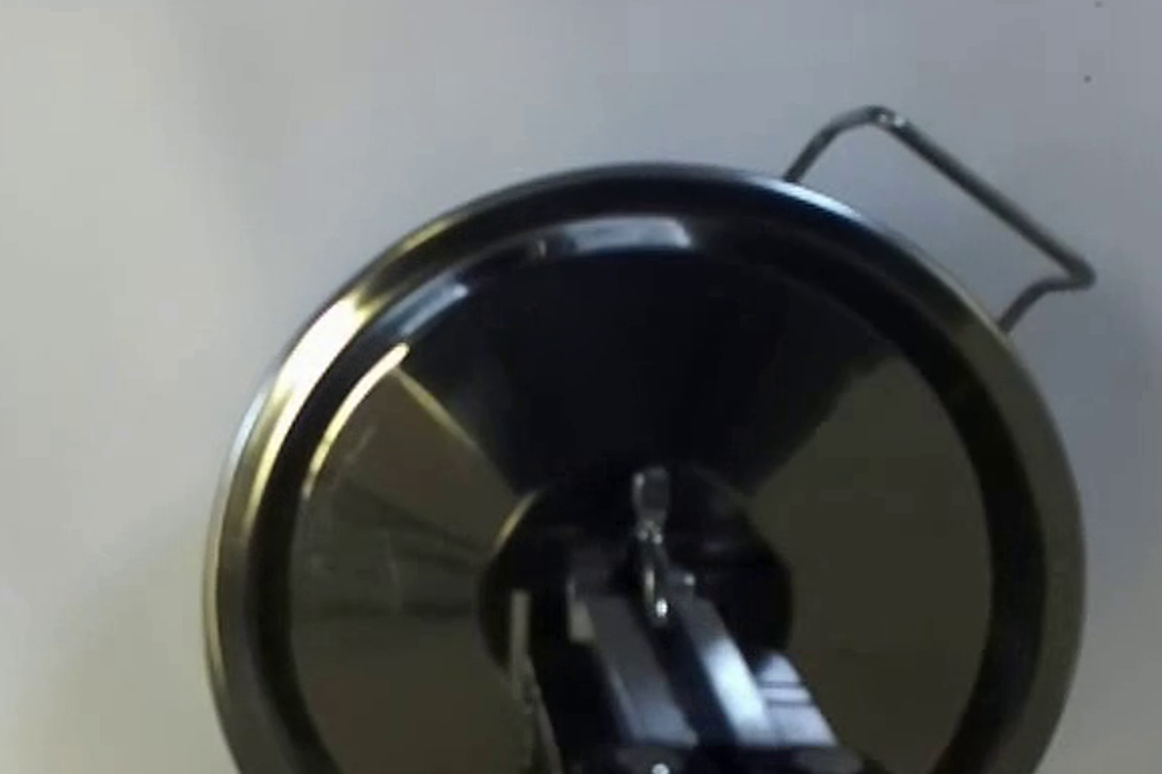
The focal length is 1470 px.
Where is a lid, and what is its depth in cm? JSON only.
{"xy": [635, 319], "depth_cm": 17.1}
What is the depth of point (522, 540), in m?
0.176
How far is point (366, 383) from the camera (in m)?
0.174
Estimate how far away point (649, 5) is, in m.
0.189
